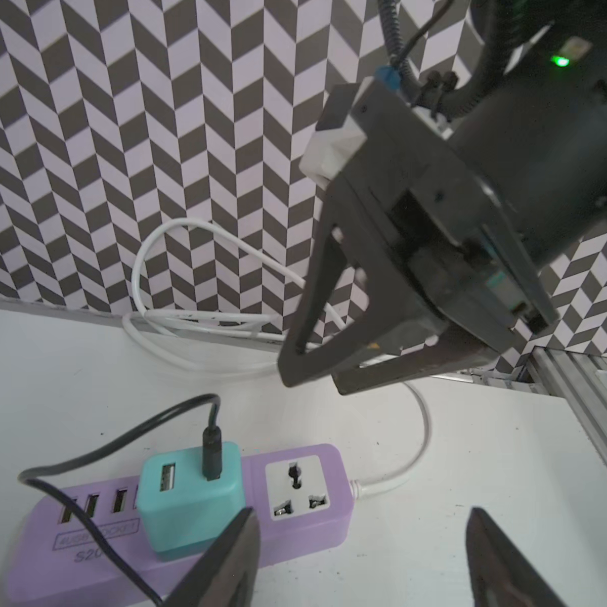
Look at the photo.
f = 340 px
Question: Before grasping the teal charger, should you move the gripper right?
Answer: no

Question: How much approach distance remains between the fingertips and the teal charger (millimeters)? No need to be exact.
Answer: 35

